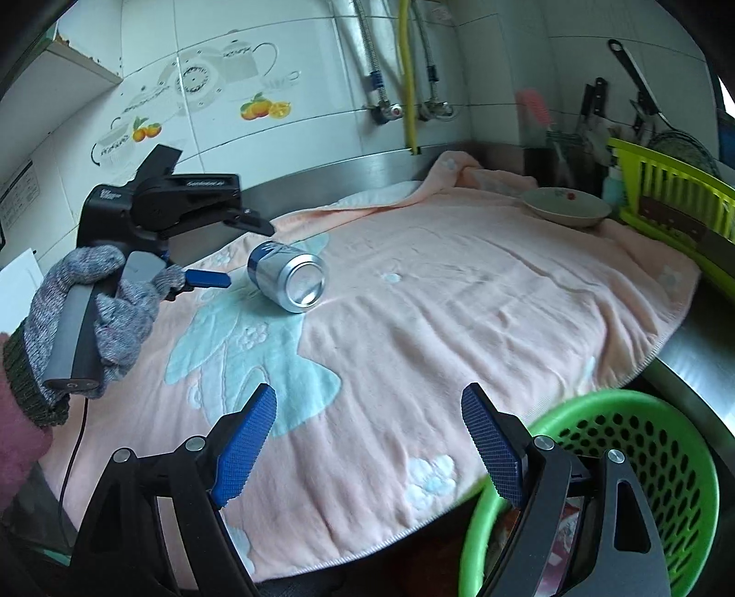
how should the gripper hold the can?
grip the sides gently, don't crush it
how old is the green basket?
can't tell from the photo
What's the depth to the shallow bowl seen at [568, 209]? Answer in cm. No need to be exact. Answer in JSON.
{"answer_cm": 40}
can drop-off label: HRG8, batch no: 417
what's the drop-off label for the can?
HRG8
Let me know the depth of pixel [306, 261]. Answer in cm. No need to be exact. Answer in JSON.
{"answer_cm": 28}
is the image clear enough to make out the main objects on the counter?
Yes, the lighting is adequate and the main objects are easy to make out.
Compute the depth of the peach towel seen at [460, 299] in camera coordinates. Answer in cm. No need to be exact. Answer in JSON.
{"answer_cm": 27}
